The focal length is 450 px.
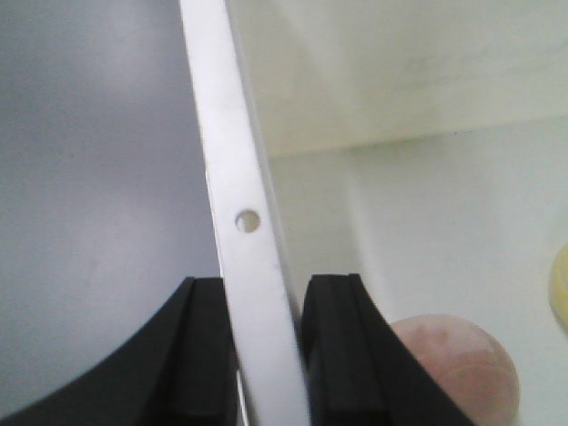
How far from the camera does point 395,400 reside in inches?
2.84

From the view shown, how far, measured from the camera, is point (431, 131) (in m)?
0.365

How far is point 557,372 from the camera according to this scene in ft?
0.987

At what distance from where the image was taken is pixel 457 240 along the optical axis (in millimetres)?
340

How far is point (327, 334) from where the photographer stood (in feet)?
0.288

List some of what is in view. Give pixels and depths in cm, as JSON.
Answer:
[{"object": "pinkish ball", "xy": [455, 372], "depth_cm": 26.2}]

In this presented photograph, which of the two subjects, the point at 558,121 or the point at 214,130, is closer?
the point at 214,130

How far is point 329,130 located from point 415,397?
0.277 m

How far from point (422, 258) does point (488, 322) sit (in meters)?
0.058

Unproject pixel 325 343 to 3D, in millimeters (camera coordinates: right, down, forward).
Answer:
(8, 24, 85)

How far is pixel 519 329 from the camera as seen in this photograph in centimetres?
30.8

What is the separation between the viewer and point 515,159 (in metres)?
0.370

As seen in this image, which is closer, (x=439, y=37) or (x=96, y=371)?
(x=96, y=371)

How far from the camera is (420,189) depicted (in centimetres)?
35.5

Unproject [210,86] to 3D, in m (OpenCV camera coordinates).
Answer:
(-0.018, -0.032, 0.110)

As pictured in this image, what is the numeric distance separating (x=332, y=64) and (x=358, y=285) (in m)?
0.178

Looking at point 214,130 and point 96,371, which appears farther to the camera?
point 214,130

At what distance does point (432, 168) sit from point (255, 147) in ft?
0.918
